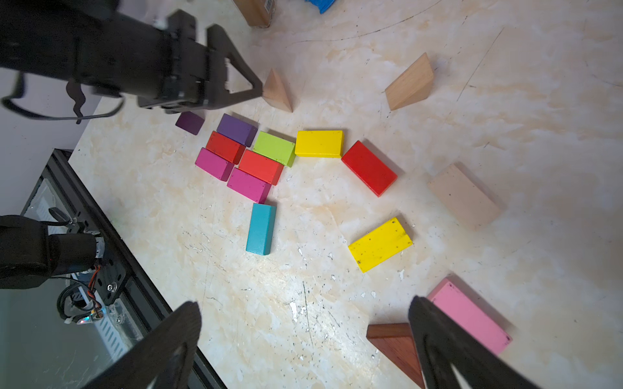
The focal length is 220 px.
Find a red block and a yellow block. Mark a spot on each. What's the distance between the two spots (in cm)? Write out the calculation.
Red block: pixel (377, 176), depth ≈ 24.8 cm
Yellow block: pixel (388, 239), depth ≈ 23.4 cm
Gap across the image ≈ 6.5 cm
Depth gap = 24.8 − 23.4 = 1.4 cm
Straight-line distance = √(gap across the image² + depth gap²) = √(6.5² + 1.4²) = 6.6 cm
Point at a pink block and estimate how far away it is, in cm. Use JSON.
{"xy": [446, 296], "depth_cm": 20.9}
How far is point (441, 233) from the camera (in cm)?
23.1
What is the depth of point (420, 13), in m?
0.276
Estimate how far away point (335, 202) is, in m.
0.275
